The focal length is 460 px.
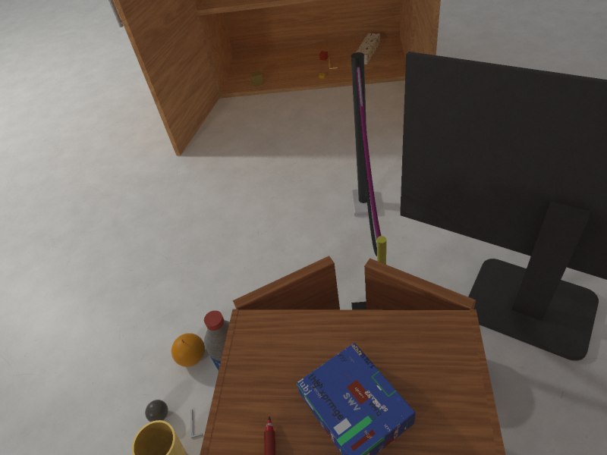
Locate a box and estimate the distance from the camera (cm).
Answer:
(356, 403), 41.5 cm

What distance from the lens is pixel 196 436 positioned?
2.646ft

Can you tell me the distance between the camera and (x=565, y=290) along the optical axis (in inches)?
35.67

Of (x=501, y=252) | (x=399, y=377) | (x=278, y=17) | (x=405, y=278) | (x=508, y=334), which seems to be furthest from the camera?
(x=278, y=17)

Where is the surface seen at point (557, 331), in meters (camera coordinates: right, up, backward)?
(0.472, -0.192, -0.850)

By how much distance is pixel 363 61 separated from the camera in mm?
880

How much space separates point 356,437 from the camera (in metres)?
0.395

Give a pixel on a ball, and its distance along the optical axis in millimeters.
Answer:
[156,410], 812 millimeters

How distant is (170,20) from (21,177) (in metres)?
0.681

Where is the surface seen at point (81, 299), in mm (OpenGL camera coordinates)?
(-515, -166, -1061)

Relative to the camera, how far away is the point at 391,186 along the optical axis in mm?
1192

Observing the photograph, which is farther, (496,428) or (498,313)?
(498,313)

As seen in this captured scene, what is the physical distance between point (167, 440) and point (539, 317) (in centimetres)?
70.7

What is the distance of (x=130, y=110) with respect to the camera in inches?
64.74

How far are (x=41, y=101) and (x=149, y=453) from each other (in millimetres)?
1546

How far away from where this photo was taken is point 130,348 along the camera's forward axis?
3.123ft

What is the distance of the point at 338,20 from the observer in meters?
1.713

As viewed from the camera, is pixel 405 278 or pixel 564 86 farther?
pixel 564 86

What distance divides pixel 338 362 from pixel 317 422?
0.059 m

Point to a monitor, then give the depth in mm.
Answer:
[514,186], 732 mm
